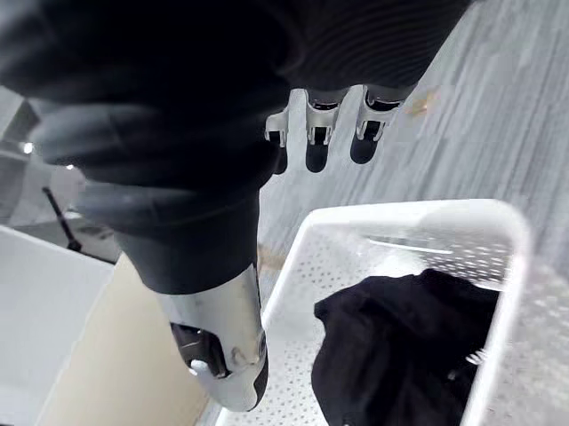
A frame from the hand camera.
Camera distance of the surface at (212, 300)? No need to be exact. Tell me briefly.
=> The surface at (212, 300) appears at a camera distance of 6 centimeters.
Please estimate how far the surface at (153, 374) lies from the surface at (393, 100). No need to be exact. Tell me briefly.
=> distance from the surface at (153, 374) to the surface at (393, 100) is roughly 42 centimeters
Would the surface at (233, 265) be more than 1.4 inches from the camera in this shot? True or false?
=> true
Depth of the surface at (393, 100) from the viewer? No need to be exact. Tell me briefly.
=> The z-distance from the camera to the surface at (393, 100) is 10 centimeters.
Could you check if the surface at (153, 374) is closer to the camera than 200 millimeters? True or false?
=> false
